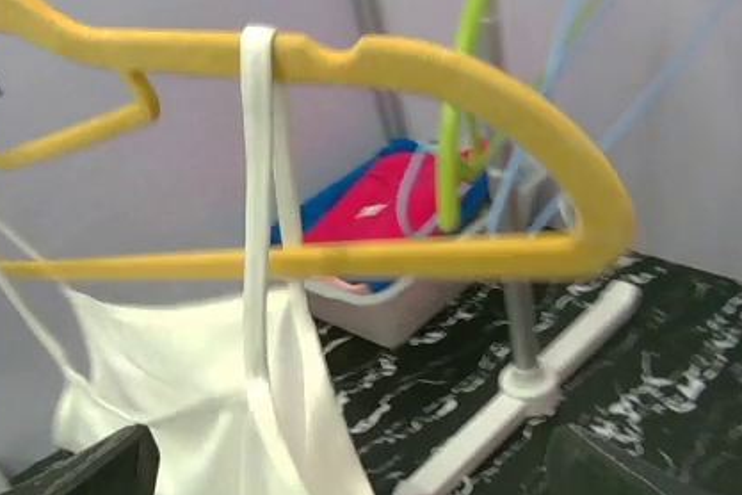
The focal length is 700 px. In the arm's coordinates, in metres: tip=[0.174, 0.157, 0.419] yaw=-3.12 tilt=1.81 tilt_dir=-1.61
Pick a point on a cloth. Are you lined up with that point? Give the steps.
Cloth: at (191, 376)
Going straight down, the gripper lands: below the image
Offset right in the image ≈ -0.099 m
Offset up in the image ≈ 0.153 m
Image right, in the arm's axes = (cos(yaw), sin(yaw)) = (cos(-3.12), sin(-3.12)) = (-1.000, -0.022)
Image up, in the arm's axes = (-sin(yaw), cos(yaw)) = (0.022, -1.000)
Move = offset right · image right + offset up · image up = -0.099 · (-1.000, -0.022) + 0.153 · (0.022, -1.000) = (0.102, -0.151) m
New position = tip + move = (0.174, 0.157) + (0.102, -0.151) = (0.276, 0.006) m
Length of the move = √(0.102² + (-0.151)²) = 0.182 m
Lined up (within 0.02 m)? 0.182 ≥ 0.02, so no
